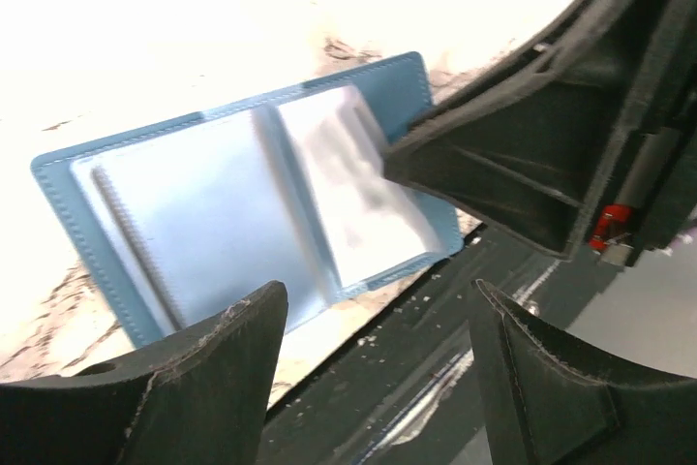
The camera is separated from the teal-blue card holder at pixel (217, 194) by 17.2 centimeters.
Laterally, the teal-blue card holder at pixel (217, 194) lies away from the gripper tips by 6.7 centimeters left.
